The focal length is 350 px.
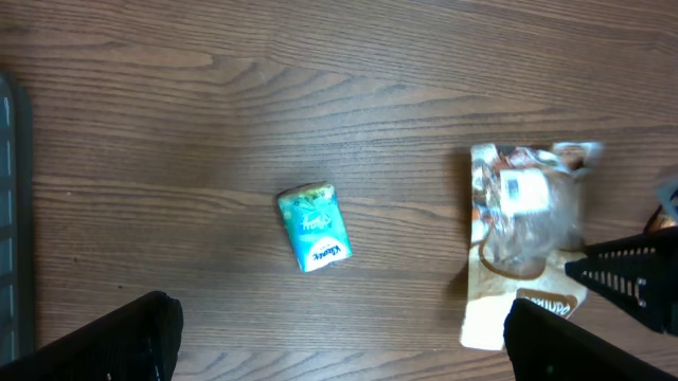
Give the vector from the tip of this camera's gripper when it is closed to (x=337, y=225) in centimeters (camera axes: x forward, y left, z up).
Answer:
(22.4, 0.3, 0.2)

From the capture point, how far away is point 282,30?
1.045ft

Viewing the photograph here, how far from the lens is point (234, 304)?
337 mm

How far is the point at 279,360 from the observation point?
1.152 ft

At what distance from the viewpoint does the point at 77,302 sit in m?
0.311

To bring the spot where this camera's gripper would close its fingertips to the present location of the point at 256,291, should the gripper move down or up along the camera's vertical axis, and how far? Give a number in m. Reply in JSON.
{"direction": "down", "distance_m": 0.065}

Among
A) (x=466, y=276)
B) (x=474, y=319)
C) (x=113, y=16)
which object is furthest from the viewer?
(x=466, y=276)

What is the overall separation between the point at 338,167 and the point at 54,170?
0.252 meters

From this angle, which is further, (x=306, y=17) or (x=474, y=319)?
(x=474, y=319)

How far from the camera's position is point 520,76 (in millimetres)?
366

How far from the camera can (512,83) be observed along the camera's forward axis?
365mm

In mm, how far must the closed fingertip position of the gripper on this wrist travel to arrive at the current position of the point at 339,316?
279

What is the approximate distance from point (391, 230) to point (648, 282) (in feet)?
0.704

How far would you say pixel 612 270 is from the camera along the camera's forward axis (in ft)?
0.977

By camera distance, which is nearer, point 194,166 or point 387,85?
point 194,166

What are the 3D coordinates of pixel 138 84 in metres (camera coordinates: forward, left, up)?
(0.302, 0.180, 0.096)

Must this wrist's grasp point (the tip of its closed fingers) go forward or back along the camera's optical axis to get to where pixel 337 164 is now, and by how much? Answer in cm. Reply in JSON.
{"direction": "forward", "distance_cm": 24.5}

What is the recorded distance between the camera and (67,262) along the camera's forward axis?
0.307 metres

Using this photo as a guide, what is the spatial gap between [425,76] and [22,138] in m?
0.361

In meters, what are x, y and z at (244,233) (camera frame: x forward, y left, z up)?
(0.331, 0.093, -0.040)

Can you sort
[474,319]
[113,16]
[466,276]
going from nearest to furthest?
[113,16] → [474,319] → [466,276]

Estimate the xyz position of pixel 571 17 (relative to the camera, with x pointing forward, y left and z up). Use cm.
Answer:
(37.0, -25.0, 19.0)

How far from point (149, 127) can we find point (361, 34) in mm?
215

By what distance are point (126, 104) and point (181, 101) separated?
4.7cm

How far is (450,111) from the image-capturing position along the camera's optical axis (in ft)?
1.168

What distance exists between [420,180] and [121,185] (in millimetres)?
285

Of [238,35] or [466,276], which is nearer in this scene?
[238,35]
